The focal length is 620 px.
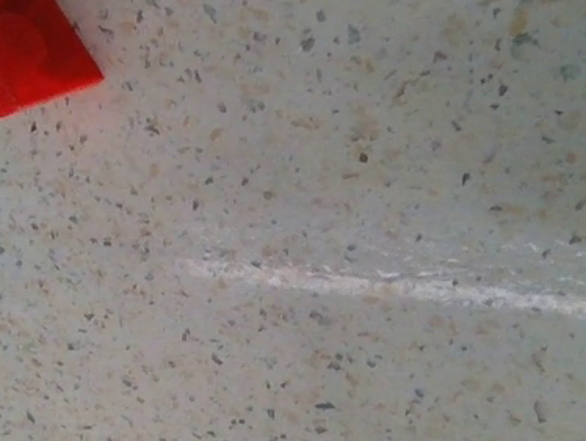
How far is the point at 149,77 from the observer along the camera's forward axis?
15.2 cm

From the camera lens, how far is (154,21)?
0.479ft

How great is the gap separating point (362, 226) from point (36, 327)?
0.12 m

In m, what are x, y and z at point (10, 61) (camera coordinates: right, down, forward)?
(-0.062, -0.035, 0.133)

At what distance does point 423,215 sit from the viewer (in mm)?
141

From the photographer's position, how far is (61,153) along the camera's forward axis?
6.68 inches

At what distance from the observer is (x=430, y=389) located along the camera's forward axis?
0.514 feet

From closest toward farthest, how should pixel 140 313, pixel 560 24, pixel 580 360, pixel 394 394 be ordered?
pixel 560 24 < pixel 580 360 < pixel 394 394 < pixel 140 313

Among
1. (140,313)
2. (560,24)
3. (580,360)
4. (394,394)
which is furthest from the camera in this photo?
(140,313)

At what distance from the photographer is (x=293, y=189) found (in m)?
0.15

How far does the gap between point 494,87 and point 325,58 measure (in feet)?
0.11

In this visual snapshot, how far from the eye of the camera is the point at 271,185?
0.15 metres

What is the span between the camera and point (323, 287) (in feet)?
0.51

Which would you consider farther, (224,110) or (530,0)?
(224,110)

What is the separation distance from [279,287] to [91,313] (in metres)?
0.07

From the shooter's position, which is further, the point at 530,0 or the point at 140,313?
the point at 140,313

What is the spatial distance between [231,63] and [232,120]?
0.01 meters

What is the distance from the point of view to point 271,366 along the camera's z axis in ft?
0.56

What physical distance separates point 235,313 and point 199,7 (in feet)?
0.26

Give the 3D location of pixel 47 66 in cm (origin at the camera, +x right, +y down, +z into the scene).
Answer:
(-5.7, -3.6, 14.2)

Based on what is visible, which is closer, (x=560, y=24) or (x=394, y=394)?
(x=560, y=24)

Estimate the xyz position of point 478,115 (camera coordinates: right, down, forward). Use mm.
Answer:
(37, -21, 130)

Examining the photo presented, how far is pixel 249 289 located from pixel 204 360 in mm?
32
